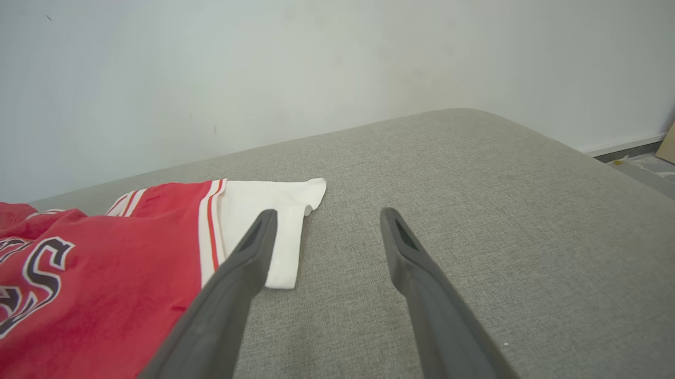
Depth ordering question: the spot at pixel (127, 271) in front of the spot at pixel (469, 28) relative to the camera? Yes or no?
yes

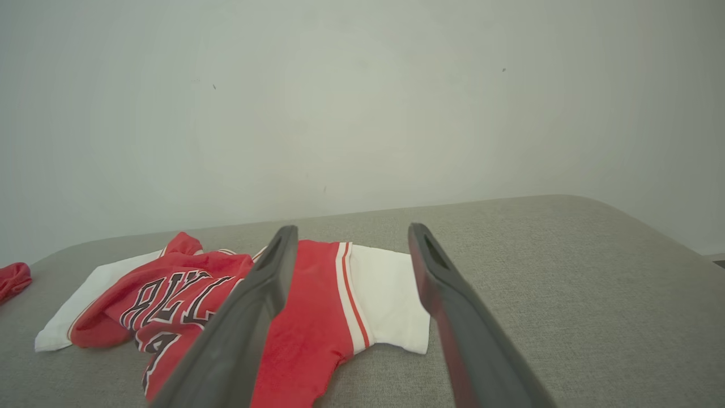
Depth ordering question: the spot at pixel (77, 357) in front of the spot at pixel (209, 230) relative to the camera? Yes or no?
yes

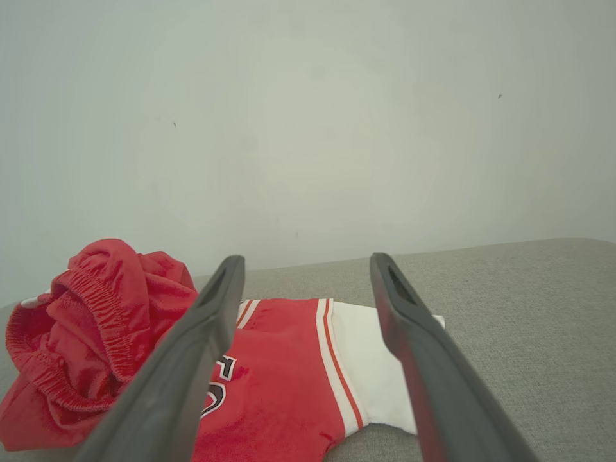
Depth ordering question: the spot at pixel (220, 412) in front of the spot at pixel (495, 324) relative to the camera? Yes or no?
yes

